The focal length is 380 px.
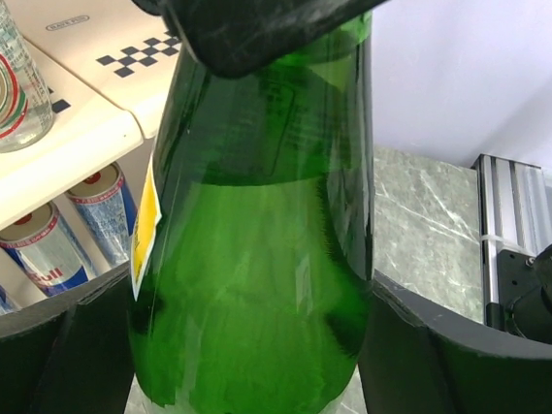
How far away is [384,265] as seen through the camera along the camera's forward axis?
0.482 m

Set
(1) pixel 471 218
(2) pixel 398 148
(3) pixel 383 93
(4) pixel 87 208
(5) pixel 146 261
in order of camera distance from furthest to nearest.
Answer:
(2) pixel 398 148 > (3) pixel 383 93 > (1) pixel 471 218 > (4) pixel 87 208 > (5) pixel 146 261

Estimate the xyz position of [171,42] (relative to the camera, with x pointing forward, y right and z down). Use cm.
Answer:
(34.4, -9.5, -14.9)

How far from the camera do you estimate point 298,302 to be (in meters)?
0.081

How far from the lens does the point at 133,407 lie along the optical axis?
1.167 feet

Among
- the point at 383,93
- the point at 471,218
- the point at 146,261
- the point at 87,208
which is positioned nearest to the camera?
the point at 146,261

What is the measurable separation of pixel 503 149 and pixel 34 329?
2.256 ft

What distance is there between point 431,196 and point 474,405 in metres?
0.543

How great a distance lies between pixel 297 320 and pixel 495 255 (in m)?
0.505

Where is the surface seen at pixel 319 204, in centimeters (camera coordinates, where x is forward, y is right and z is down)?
(7.4, 0.8, -0.1)

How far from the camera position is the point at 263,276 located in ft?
0.255

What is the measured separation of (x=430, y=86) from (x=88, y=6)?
1.497 feet

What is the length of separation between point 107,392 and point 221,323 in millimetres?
50

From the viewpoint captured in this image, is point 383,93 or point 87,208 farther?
point 383,93

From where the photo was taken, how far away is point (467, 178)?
593 mm

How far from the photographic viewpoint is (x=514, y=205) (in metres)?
0.562

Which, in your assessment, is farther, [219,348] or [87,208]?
[87,208]

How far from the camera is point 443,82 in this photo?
0.560m

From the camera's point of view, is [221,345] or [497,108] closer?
[221,345]

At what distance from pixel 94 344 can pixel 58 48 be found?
31.8cm

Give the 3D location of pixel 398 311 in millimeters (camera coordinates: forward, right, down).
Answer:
(92, 30, 25)

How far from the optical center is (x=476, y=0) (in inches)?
18.67

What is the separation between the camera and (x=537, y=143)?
0.590 meters
